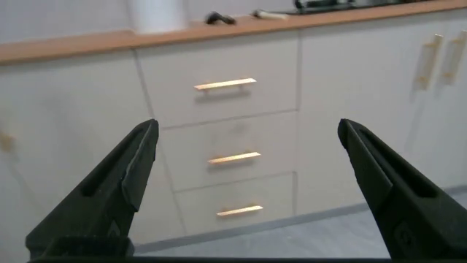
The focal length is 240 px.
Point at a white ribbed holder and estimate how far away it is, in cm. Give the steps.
Location: (157, 15)
Opposite edges: (130, 16), (185, 16)
Size in the image = 185 - 130 = 55 px
Actual size: about 12.1 cm
Distance from the camera = focal length * actual size / size in the image = 240 * 12.1 / 55 = 52.8 cm
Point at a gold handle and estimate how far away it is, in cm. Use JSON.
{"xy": [246, 155], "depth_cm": 68.2}
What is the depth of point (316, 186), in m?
0.80
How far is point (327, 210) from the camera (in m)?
0.86
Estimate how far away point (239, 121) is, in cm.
63.4
